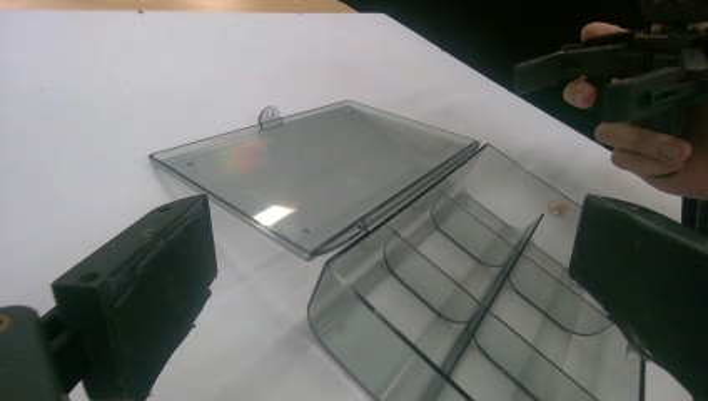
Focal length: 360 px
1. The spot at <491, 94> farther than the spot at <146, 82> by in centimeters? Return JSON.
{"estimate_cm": 23.1}
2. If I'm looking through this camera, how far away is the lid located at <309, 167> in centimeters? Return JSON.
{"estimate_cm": 24.8}
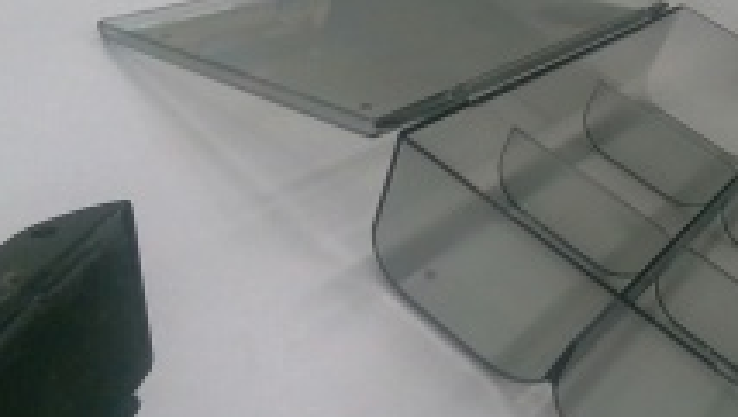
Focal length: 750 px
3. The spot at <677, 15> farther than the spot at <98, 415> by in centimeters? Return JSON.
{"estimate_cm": 21.5}
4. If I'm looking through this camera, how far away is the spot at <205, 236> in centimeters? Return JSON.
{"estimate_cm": 20.2}
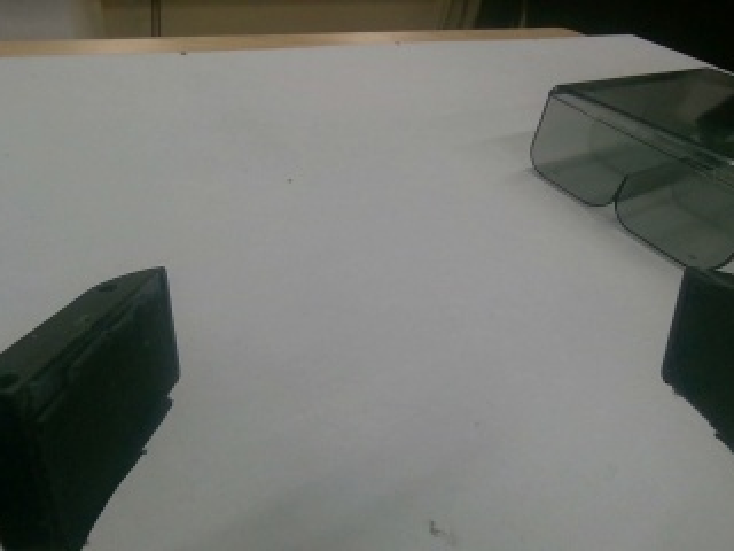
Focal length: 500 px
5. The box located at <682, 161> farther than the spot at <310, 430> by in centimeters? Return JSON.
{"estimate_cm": 8.9}
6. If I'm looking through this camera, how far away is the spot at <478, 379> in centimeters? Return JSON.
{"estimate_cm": 17.0}
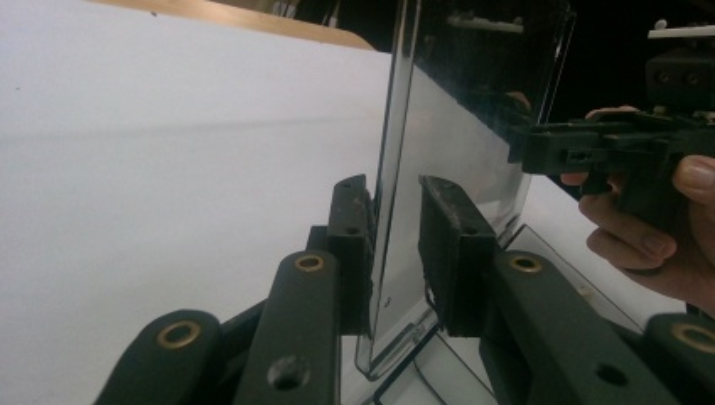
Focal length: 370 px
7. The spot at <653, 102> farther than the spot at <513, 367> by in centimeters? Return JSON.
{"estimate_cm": 17.2}
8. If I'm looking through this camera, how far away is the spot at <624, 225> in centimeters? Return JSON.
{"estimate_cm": 24.7}
